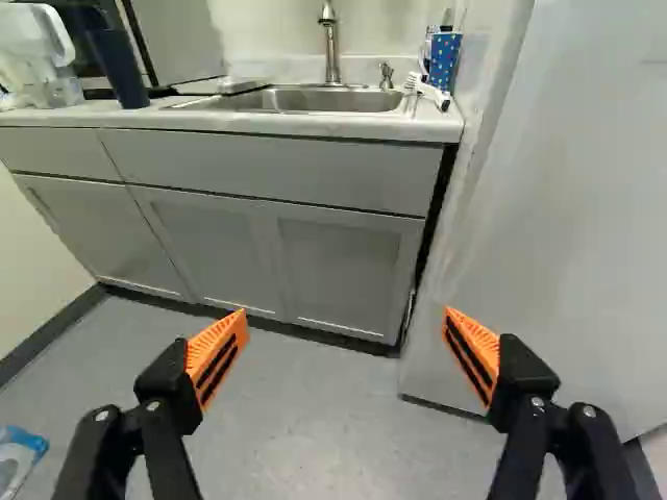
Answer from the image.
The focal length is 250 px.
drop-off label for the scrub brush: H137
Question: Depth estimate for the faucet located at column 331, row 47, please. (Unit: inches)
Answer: I'd say 32.1 inches.

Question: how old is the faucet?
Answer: can't tell from the photo

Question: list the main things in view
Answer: sink, faucet, cabinets, counter, pitcher, gripper fingers

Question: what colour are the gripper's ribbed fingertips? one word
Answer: orange

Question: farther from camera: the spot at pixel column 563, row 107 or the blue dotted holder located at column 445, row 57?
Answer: The blue dotted holder located at column 445, row 57, I'd say.

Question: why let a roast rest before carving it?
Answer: Resting helps the meat keep its juices when it's sliced.

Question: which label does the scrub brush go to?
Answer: H137

